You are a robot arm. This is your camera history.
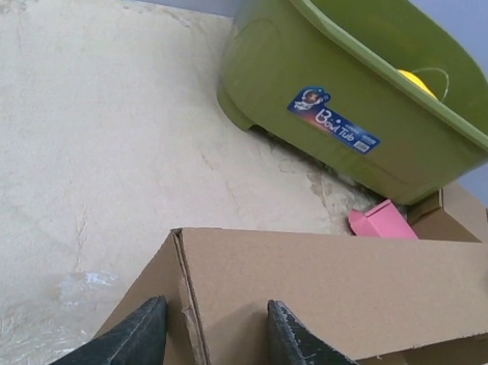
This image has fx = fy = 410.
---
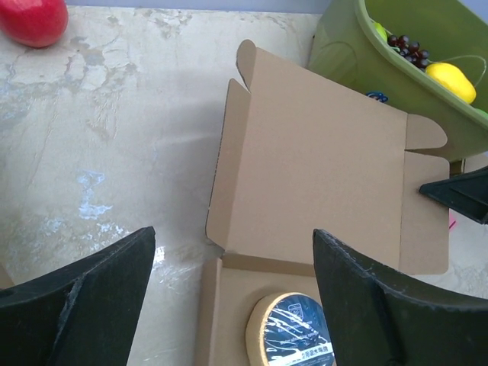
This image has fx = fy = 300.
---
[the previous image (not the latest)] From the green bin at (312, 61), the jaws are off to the left as seen in the photo.
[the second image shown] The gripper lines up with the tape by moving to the right.
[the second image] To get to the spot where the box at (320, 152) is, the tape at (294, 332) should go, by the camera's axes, 1.6 in right, 8.0 in up and 1.7 in forward.
